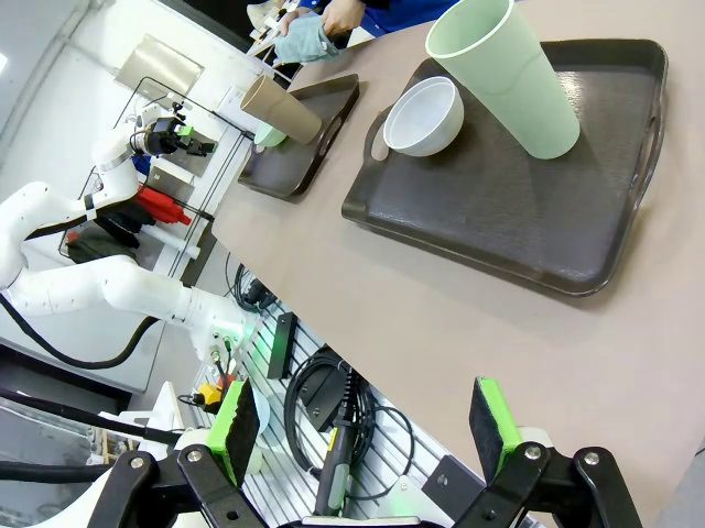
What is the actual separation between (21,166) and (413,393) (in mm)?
4837

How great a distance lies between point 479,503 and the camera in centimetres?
7.4

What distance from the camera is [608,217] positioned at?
292 millimetres

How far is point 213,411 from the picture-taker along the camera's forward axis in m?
0.872

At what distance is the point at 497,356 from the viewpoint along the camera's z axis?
33.3 cm

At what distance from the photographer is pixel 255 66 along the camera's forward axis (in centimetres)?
418.2

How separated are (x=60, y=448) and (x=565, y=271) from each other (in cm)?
378.8

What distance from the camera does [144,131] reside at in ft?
2.654

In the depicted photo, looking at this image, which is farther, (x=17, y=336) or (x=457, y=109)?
(x=17, y=336)

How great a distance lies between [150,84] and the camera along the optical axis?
3666 millimetres

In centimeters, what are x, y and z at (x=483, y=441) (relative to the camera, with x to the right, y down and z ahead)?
(4.1, 5.5, 11.8)

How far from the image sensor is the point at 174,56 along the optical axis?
12.131 ft

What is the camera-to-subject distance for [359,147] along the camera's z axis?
2.138ft

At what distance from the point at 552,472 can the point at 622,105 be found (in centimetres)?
37.4

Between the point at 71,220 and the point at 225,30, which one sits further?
the point at 225,30

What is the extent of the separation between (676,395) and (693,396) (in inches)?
0.53

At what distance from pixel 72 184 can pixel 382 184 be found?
444.9cm

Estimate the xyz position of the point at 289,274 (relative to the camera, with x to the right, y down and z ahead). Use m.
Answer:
(-0.113, 0.002, 0.662)

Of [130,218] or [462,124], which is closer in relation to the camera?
[462,124]

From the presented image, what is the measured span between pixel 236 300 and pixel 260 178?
0.337m

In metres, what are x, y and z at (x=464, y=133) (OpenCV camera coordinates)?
(0.133, -0.173, 0.463)

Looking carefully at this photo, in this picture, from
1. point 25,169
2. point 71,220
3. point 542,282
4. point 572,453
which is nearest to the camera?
point 572,453

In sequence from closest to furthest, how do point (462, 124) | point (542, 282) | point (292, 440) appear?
point (542, 282), point (462, 124), point (292, 440)
